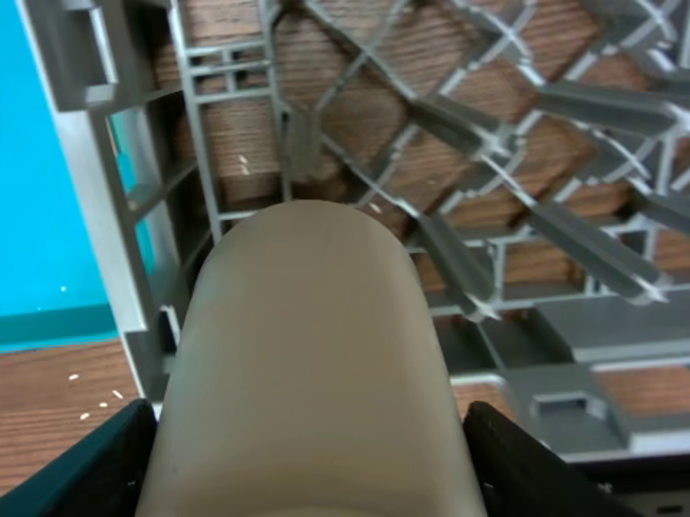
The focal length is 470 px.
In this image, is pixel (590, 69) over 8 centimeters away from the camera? Yes.
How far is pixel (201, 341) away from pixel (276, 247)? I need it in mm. About 26 millimeters.
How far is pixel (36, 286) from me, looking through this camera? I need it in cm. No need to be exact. About 23 centimeters.
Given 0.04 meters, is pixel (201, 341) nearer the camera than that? No.
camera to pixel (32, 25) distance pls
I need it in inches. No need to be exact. About 4 inches.
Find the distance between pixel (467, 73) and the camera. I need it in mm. About 201 millimeters.
